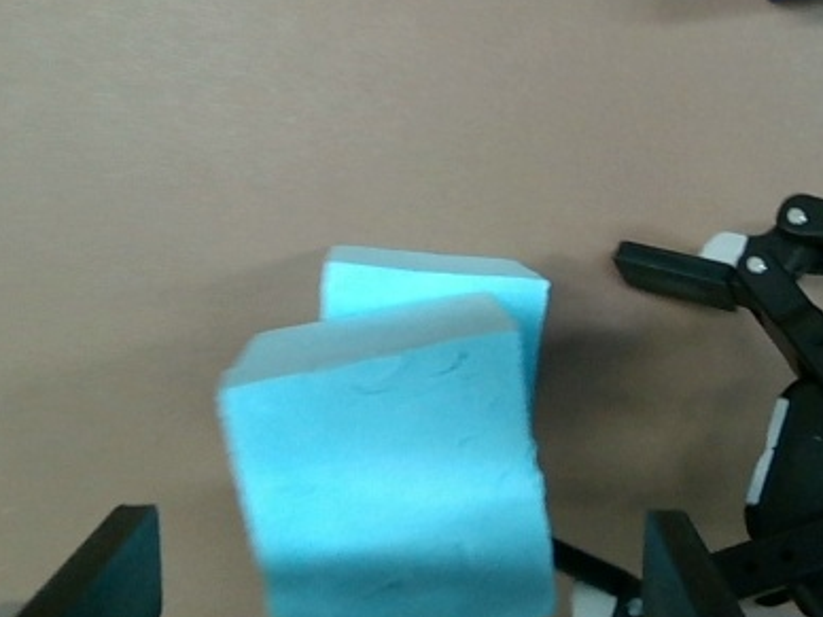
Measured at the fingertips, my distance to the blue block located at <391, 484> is 0.011 meters.
